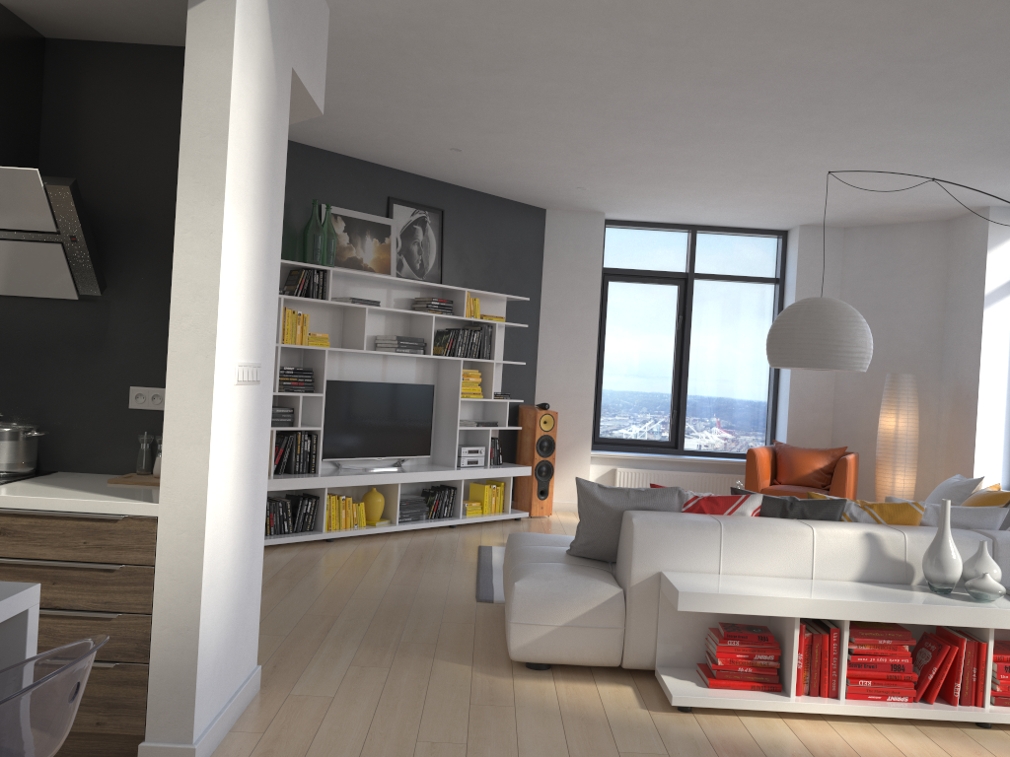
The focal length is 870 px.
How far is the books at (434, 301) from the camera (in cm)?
749.6
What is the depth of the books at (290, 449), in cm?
650.8
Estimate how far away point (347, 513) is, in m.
6.704
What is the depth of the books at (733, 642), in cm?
372.2
